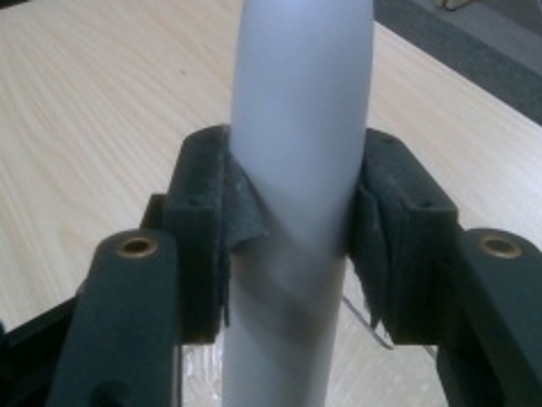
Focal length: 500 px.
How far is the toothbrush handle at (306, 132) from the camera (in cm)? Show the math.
True span ≈ 2.4 cm
Endpoints: (232, 127), (364, 137)
Span in pixels = √((364 − 232)² + (137 − 127)²) = 132 px
Distance from the camera = focal length × true span / span in pixels = 500 × 2.4 / 132 = 9.1 cm
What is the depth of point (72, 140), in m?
0.385
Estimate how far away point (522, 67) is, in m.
1.531
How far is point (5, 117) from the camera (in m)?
0.400
